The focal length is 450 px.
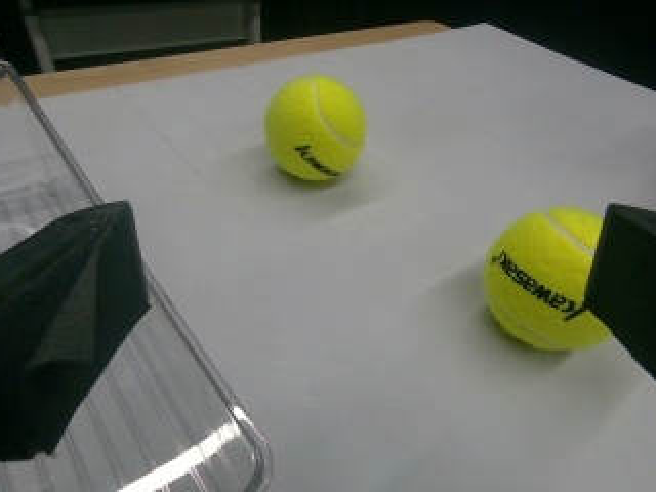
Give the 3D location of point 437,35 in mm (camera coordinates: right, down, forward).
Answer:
(149, -285, 594)

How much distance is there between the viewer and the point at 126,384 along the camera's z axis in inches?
7.19

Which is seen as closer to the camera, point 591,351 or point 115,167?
point 591,351

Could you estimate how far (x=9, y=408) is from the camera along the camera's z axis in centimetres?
5.6

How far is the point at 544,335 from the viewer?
0.190 meters

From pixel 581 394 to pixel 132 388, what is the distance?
19.5 cm

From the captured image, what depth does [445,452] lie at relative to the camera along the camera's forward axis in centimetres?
17.3

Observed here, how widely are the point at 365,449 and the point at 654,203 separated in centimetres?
30.1

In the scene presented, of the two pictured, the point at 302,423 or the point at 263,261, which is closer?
the point at 302,423

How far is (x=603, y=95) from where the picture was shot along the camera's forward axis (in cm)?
49.3

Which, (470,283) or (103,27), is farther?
(103,27)

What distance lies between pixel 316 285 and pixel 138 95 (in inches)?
10.13

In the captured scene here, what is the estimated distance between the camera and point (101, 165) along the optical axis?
0.296 m

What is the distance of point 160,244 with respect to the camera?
0.245 meters

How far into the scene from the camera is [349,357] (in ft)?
0.663

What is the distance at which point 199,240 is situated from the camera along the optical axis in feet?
0.821

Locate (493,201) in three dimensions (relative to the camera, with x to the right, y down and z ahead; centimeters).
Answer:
(11.6, -3.1, 30.7)

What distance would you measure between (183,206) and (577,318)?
0.719 feet

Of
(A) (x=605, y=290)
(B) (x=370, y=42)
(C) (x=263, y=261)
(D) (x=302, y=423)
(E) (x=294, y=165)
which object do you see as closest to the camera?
(A) (x=605, y=290)

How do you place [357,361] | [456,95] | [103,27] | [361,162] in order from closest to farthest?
[357,361]
[361,162]
[456,95]
[103,27]

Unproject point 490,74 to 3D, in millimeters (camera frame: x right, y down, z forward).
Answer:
(188, -197, 502)

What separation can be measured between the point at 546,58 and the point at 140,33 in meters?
1.359

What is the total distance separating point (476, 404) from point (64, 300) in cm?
17.2
